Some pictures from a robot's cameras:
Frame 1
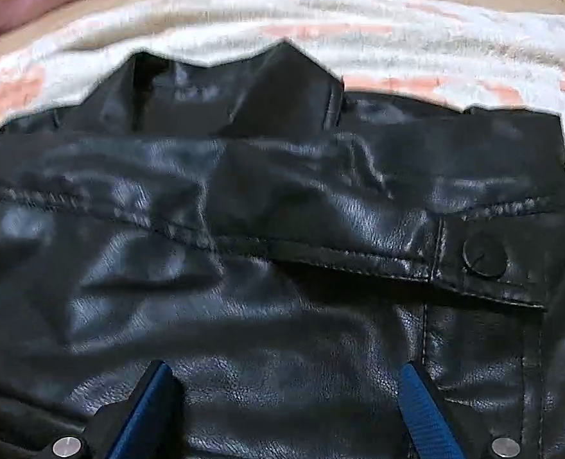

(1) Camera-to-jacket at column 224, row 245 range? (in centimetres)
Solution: 14.8 centimeters
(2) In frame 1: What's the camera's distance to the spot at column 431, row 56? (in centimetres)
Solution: 30.9 centimeters
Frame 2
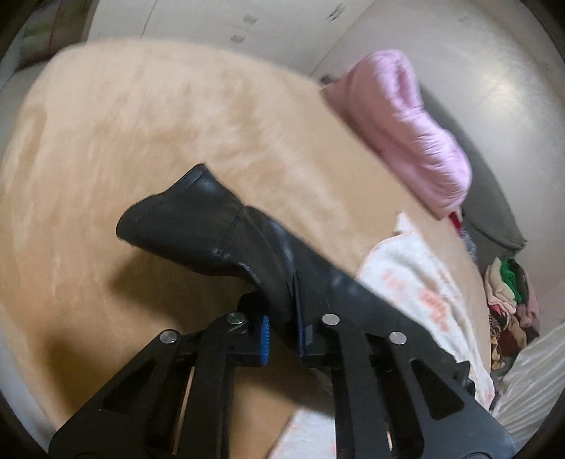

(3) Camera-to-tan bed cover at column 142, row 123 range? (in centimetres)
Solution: 21.5 centimeters
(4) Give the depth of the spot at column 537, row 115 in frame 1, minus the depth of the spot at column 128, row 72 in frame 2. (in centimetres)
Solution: -7.3 centimeters
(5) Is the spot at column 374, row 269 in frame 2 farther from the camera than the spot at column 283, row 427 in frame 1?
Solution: Yep
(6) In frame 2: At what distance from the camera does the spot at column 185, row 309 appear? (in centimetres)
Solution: 14.3 centimeters
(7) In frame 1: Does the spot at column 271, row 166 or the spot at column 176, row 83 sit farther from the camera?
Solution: The spot at column 176, row 83
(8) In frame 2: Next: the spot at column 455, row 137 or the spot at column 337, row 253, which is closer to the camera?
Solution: The spot at column 337, row 253
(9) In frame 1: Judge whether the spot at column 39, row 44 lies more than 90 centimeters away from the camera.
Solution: Nope
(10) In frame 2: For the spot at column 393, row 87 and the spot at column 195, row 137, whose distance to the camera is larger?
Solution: The spot at column 393, row 87
